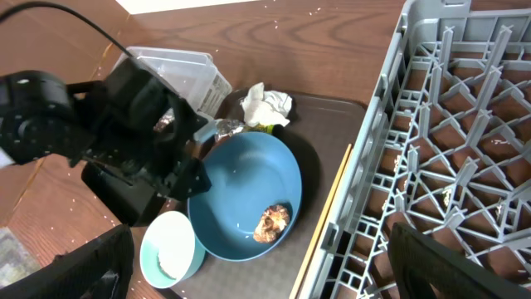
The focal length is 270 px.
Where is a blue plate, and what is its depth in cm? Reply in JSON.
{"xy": [251, 166], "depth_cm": 47.5}
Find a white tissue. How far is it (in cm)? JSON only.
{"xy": [266, 106], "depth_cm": 48.6}
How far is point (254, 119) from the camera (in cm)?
49.1
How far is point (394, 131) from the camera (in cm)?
37.7
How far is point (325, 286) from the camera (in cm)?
33.2
